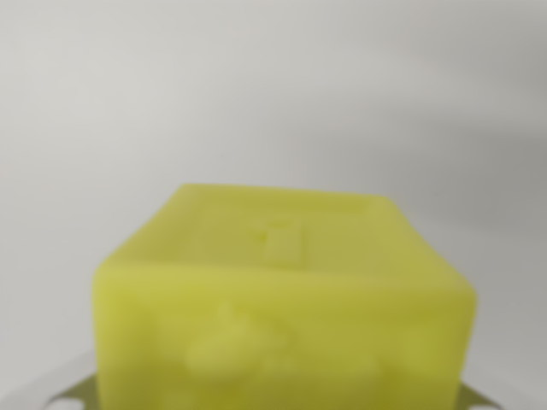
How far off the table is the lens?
283 millimetres
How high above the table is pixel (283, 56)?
0 millimetres
